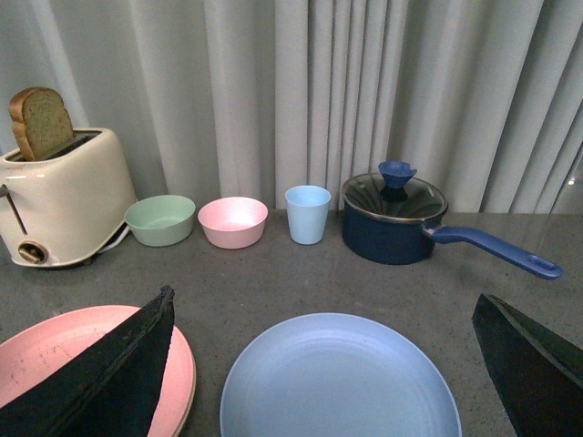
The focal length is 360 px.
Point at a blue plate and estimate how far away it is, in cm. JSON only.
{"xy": [337, 377], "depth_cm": 39.0}
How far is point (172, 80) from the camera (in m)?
0.604
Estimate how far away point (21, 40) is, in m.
0.584
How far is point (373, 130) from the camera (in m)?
0.645
